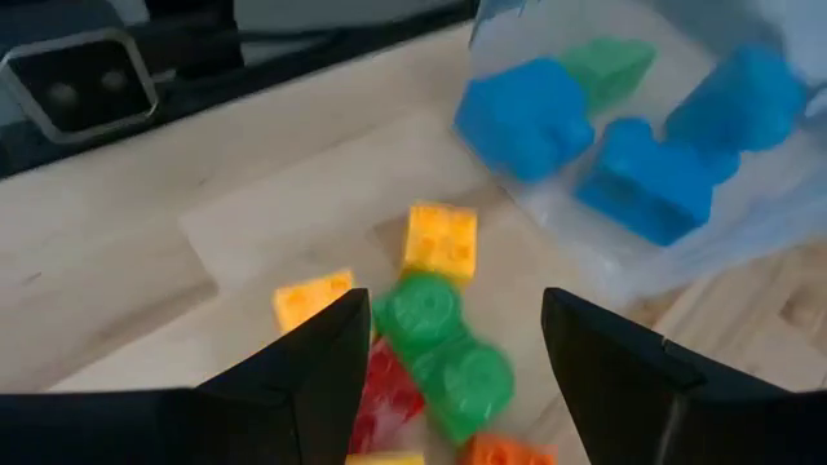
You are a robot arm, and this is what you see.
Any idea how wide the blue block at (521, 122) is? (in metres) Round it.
About 0.07m
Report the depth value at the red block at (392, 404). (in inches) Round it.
About 6in
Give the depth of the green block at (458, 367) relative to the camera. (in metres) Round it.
About 0.15m
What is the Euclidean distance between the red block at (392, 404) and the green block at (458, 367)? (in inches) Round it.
About 1in
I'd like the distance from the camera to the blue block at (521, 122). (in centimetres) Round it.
About 22cm
